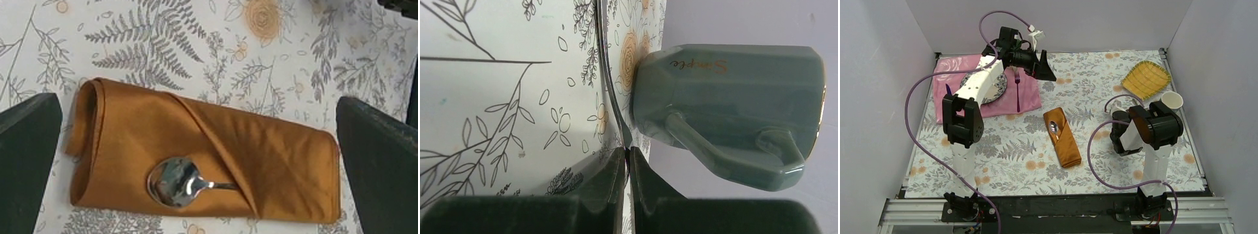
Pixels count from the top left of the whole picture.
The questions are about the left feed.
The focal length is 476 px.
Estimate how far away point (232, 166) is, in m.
0.369
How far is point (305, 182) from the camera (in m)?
0.414
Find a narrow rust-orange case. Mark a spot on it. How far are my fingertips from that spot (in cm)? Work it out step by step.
Where the fingertips would meet: pixel (196, 106), depth ~ 14.9 cm
Narrow rust-orange case: pixel (271, 159), depth ~ 39.6 cm
Ahead = object depth - fingertip depth = 39.6 - 14.9 = 24.7 cm
Right of the fingertips ~ 6.0 cm
Down from the fingertips ~ 7.5 cm
Distance = sqrt(ahead**2 + right**2 + down**2) = sqrt(24.7**2 + 6.0**2 + 7.5**2) = 26.5 cm
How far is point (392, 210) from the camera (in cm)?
10.7
